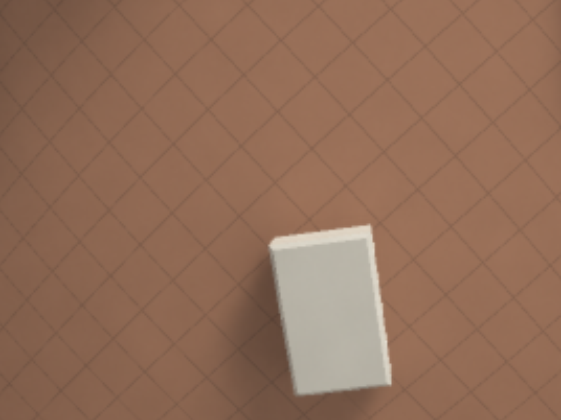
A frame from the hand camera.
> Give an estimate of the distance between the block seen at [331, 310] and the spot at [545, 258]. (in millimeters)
I'd say 70 mm.
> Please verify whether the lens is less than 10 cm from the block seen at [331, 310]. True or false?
False
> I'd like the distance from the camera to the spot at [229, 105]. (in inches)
It's about 8.3 in away.
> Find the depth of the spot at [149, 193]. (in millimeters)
I'd estimate 218 mm.
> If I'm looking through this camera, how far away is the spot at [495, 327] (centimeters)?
Depth: 20.9 cm.
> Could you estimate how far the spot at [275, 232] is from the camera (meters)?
I'd estimate 0.214 m.
